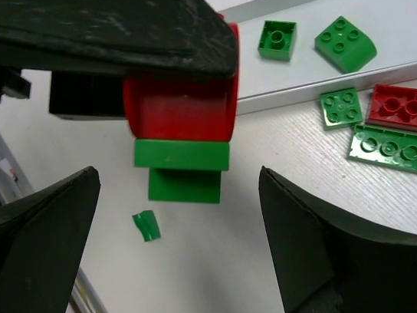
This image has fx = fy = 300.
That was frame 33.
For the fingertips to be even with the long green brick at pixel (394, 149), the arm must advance 8 centimetres.
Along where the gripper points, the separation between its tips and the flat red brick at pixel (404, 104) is 11 centimetres.
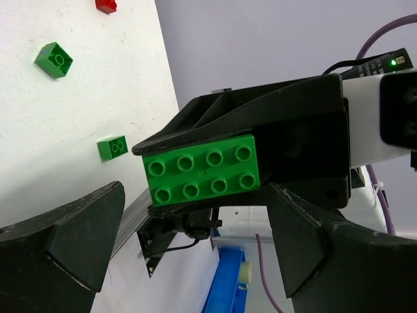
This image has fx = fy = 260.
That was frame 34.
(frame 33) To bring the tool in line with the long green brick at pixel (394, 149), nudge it right.
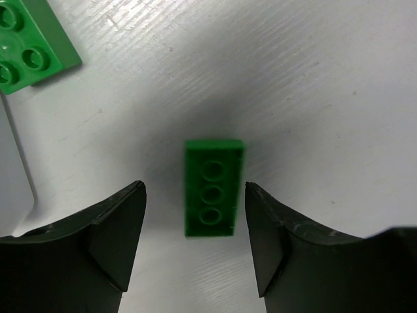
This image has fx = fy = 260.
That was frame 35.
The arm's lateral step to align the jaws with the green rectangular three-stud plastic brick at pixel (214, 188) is 1 centimetre to the right.
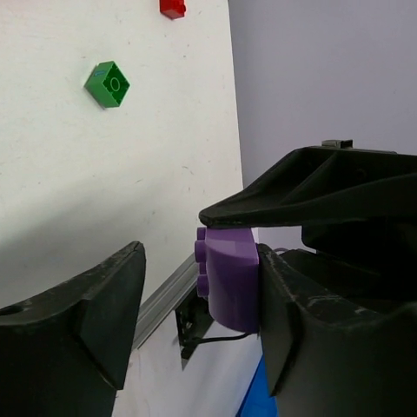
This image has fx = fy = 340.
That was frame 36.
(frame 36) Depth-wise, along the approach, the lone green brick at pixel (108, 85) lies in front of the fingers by 23 centimetres.
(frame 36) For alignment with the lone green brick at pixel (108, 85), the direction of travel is left.
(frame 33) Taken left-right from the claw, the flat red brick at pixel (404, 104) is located 19 centimetres to the right.
